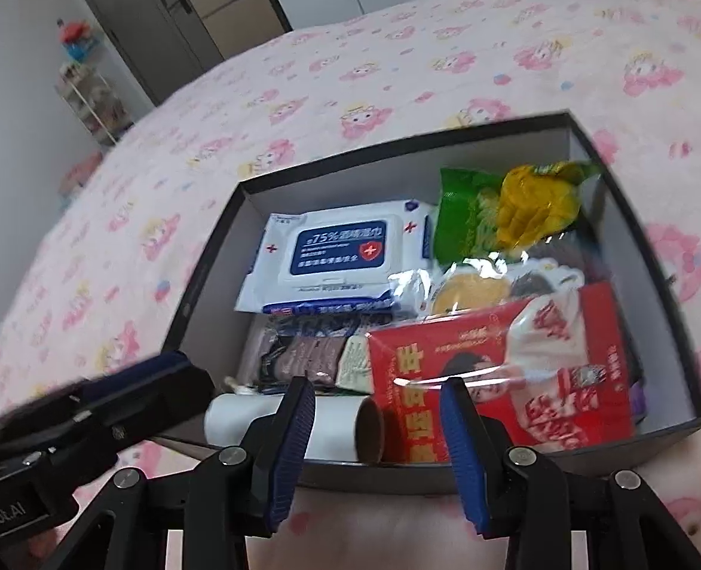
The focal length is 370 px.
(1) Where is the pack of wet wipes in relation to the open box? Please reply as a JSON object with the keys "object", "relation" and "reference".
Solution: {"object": "pack of wet wipes", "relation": "in", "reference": "open box"}
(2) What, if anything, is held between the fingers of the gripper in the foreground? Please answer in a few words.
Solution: Nothing is held.
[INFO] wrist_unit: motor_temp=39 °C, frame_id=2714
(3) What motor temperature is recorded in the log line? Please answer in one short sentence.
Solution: The recorded motor temperature is 39 °C.
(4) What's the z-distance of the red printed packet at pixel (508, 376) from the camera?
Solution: 169 mm
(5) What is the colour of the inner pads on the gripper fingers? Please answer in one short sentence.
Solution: The inner pads on the gripper fingers are blue.
